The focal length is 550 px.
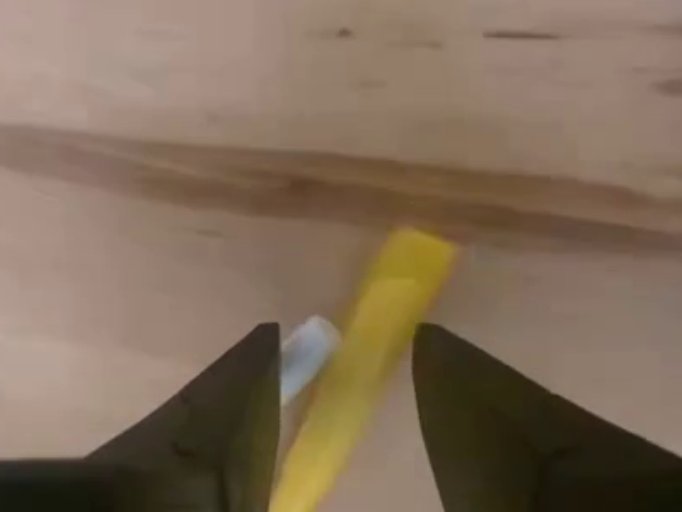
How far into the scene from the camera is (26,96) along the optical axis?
3.92 inches

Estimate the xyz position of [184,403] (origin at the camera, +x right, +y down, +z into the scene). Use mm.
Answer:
(-20, 19, 69)

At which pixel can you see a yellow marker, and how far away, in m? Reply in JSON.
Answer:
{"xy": [355, 388], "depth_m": 0.116}

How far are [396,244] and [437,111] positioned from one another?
2.6 cm

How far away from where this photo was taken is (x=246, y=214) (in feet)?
0.352

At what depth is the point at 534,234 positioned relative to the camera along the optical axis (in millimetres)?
107

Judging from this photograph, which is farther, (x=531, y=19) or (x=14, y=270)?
(x=14, y=270)

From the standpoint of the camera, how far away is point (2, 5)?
9.3 centimetres

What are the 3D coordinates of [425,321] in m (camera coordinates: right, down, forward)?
(0.017, 0.013, 0.114)

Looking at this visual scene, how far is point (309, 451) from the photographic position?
0.399ft

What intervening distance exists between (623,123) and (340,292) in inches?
2.33

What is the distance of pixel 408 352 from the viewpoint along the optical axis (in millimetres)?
115

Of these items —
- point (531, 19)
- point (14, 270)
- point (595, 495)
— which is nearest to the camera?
point (595, 495)

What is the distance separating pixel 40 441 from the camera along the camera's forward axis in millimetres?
132

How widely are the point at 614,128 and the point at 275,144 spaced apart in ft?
0.196

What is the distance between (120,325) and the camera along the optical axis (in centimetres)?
11.8

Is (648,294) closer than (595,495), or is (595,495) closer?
(595,495)

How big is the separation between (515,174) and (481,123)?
1.2cm
